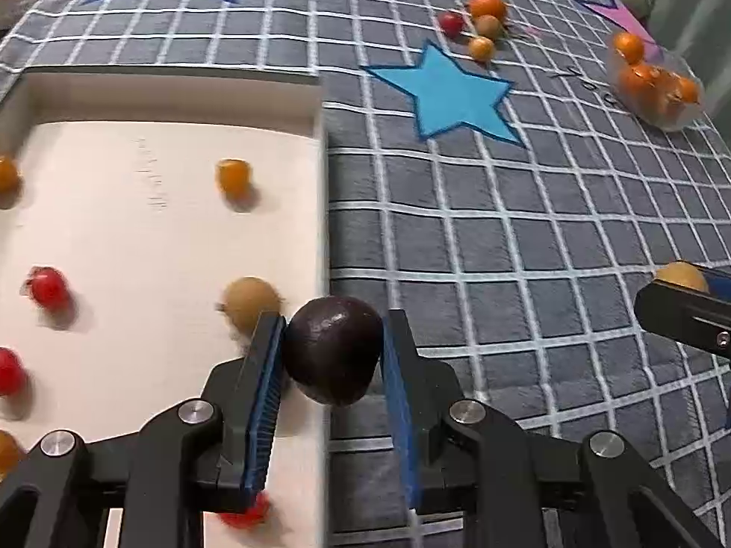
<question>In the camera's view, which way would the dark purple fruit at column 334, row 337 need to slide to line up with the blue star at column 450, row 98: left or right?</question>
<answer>right</answer>
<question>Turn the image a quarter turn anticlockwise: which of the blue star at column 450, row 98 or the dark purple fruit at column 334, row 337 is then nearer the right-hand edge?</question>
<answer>the dark purple fruit</answer>
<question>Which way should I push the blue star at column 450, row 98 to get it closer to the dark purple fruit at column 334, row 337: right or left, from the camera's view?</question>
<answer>left</answer>
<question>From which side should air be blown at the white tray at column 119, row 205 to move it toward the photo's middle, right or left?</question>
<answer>left</answer>
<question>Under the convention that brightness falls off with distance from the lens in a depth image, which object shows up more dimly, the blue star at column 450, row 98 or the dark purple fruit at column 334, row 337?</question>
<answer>the blue star</answer>
